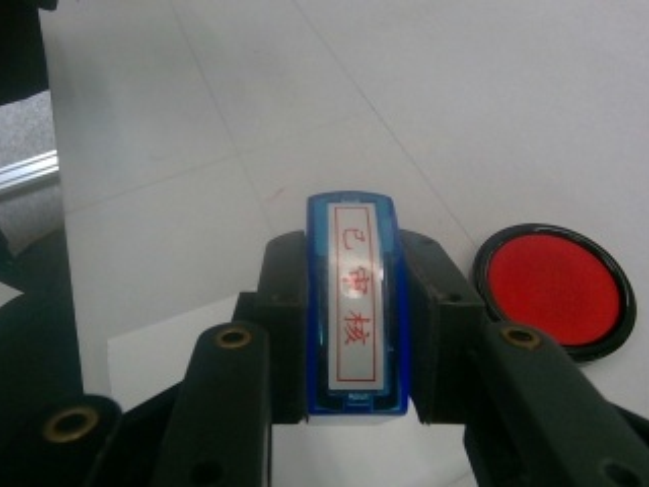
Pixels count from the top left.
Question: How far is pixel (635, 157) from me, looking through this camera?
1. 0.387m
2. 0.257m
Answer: 2

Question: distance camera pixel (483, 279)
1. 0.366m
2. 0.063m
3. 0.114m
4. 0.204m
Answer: 4

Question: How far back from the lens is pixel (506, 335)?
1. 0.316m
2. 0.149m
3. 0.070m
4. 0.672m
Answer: 3

